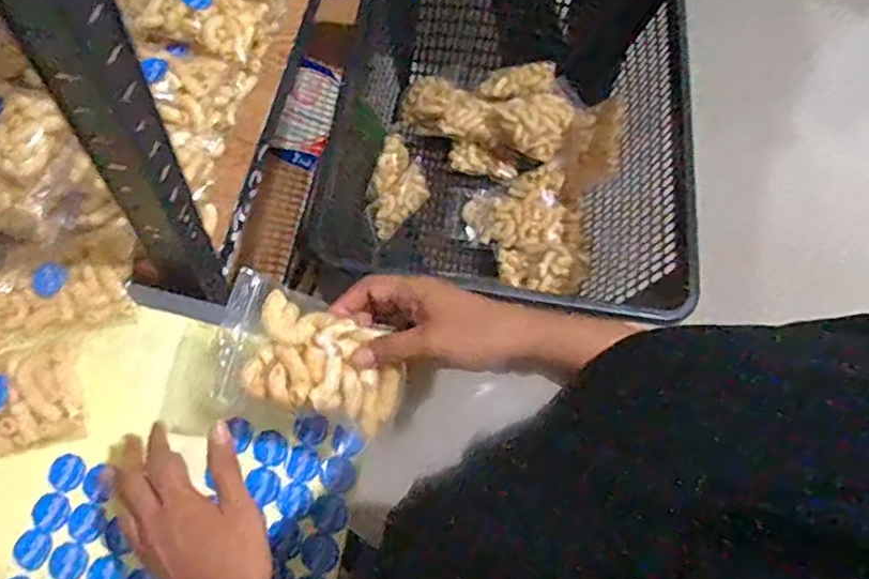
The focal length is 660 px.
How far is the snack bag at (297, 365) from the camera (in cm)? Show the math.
Opposite edges: (217, 334), (403, 395)
True span: about 14.0 cm
Span in the image = sqrt((403 - 217)^2 + (395 - 334)^2) = 196 px
Distance = focal length * true span / span in the image = 660 * 14.0 / 196 = 47.1 cm
